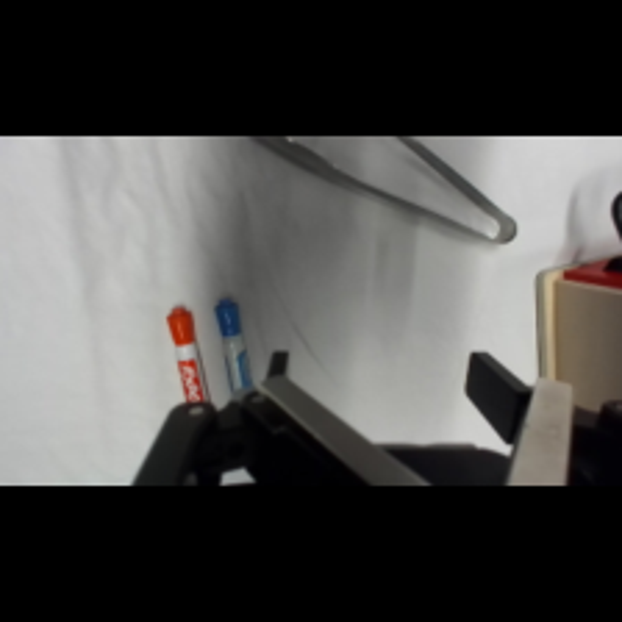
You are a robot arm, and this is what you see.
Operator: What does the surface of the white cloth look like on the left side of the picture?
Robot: Faintly wrinkled, with soft creases
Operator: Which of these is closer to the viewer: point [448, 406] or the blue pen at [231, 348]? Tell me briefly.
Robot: I'd say the blue pen at [231, 348].
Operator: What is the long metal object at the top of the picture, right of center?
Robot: It looks like a pair of metal tongs.
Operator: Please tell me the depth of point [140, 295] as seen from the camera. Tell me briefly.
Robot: It's roughly 26.7 centimetres from the lens.
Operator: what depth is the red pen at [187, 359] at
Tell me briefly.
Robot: It's 28.4 centimetres away.
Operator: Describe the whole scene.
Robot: A gripper reaches in from the bottom over a white, cloth-like surface. Two markers, one red-orange and one blue, lie on the left, and metal tongs lie near the top. A beige and red box-like object is partly visible at the right edge.
